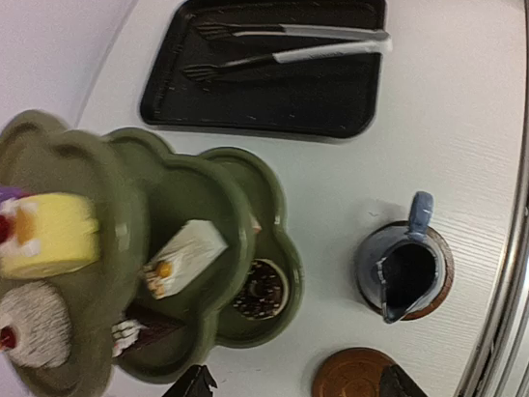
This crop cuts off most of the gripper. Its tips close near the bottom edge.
> Which way to the glossy dark blue jug at 408,270 from the tool tip, left or right?
a. right b. left
a
> Could you work out how far sideways the hand must move to line up with the dark green scalloped three-tier stand at 230,180?
a. left: 6 cm b. right: 6 cm
a
> how far forward must the claw go to be level with the glossy dark blue jug at 408,270
a. 16 cm b. 7 cm c. 11 cm d. 23 cm
a
> How much distance separates the camera from the dark green scalloped three-tier stand at 230,180?
a. 81 cm b. 142 cm c. 46 cm d. 26 cm
d
